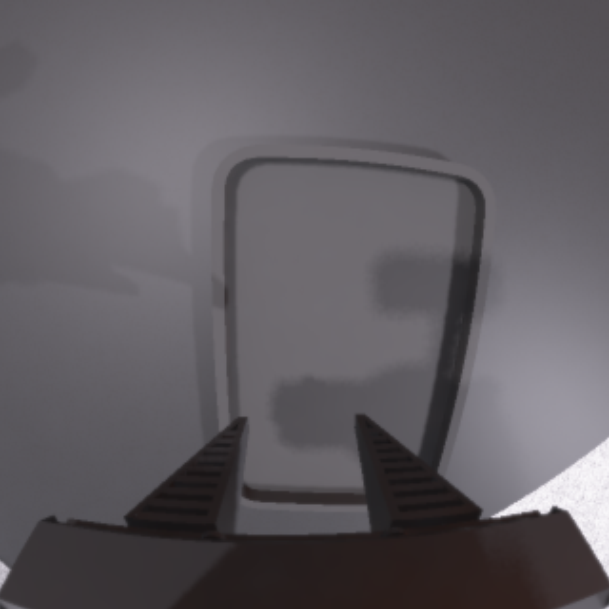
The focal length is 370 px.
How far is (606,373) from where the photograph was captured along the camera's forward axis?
0.587 feet

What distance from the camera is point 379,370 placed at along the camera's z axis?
0.177 metres

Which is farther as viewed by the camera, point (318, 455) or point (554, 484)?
point (554, 484)

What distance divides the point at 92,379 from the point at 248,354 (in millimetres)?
96

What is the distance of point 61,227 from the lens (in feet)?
0.542

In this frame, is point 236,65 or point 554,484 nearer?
point 236,65

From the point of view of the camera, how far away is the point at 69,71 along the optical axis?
0.482 feet

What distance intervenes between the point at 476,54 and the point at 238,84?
0.118m

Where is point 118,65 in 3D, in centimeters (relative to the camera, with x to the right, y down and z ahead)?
(-9.2, -13.0, 14.8)

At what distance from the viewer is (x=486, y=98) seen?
0.495 feet

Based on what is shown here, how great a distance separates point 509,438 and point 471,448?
0.087ft

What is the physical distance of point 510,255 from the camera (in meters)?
0.167

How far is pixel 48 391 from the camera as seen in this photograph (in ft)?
0.607

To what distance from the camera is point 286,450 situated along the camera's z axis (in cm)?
18.7

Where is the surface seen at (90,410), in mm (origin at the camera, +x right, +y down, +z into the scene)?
(-129, 58, 187)

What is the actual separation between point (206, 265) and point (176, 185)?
0.138 feet

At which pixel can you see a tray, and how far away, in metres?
(343, 311), 0.171 metres
